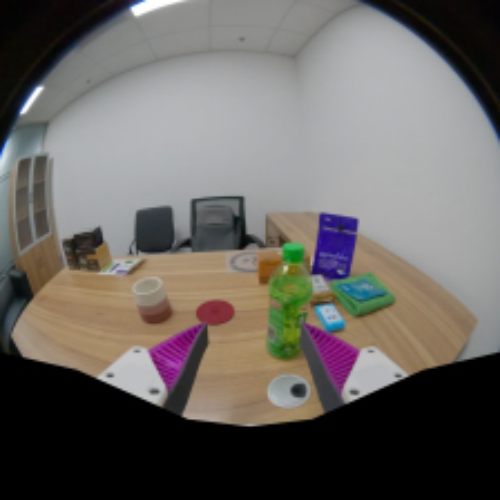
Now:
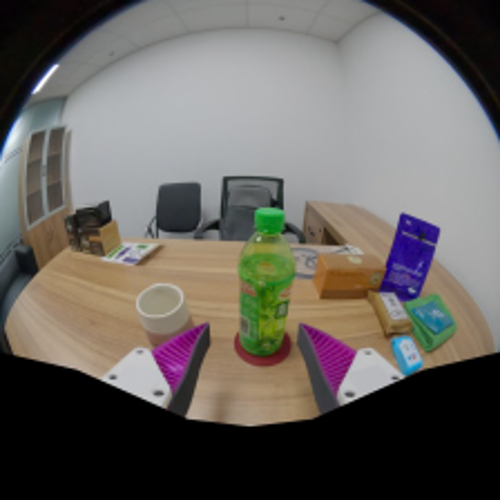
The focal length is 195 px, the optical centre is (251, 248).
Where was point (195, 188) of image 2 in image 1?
[167, 211]
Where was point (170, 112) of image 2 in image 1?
[142, 141]
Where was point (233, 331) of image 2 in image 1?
[196, 307]
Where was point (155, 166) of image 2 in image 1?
[130, 192]
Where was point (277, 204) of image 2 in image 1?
[240, 219]
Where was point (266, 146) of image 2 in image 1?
[228, 167]
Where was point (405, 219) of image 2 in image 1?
[324, 217]
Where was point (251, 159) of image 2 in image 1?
[215, 181]
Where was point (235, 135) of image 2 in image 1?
[200, 159]
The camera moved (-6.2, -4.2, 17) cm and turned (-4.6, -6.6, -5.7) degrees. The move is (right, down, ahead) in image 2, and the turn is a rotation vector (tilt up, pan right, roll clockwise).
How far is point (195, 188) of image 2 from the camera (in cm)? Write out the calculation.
In image 1: (167, 211)
Lens distortion: too large to triangulate
Depth ≈ 134.0 cm
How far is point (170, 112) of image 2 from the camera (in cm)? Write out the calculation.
In image 1: (142, 141)
Lens distortion: too large to triangulate
Depth ≈ 128.1 cm
